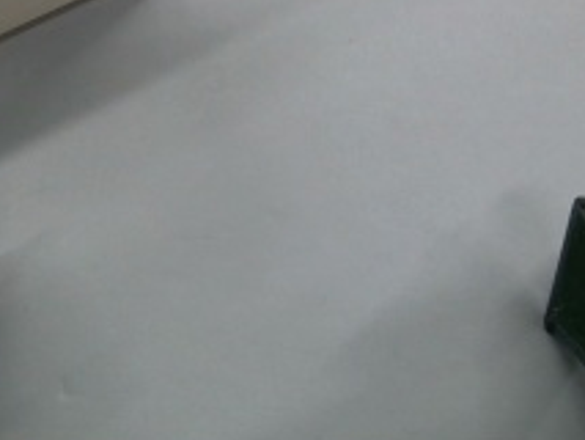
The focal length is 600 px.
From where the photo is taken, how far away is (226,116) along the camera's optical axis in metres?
0.115

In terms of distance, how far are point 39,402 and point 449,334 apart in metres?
0.066

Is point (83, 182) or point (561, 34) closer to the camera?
point (83, 182)

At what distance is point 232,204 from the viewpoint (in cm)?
10.7

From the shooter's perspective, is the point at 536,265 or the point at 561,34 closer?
the point at 536,265

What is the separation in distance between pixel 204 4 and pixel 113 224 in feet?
0.178

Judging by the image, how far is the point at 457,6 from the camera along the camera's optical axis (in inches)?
5.31

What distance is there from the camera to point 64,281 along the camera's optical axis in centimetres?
9.6

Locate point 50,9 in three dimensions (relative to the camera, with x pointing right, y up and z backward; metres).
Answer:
(-0.049, 0.042, -0.116)

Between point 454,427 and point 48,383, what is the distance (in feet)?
0.208

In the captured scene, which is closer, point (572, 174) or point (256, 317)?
point (256, 317)

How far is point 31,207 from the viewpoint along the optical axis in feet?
0.333

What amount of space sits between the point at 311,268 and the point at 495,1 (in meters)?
0.077

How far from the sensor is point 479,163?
11.7 centimetres

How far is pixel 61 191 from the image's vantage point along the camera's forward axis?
0.340 ft

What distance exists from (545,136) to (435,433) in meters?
0.063

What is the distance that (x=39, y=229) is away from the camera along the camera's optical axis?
0.328 feet

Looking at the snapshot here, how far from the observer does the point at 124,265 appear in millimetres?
99

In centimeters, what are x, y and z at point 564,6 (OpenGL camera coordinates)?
(5.9, 4.7, -13.8)

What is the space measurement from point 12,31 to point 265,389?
0.088 m

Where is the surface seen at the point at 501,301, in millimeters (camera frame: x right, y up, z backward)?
(35, -14, -105)
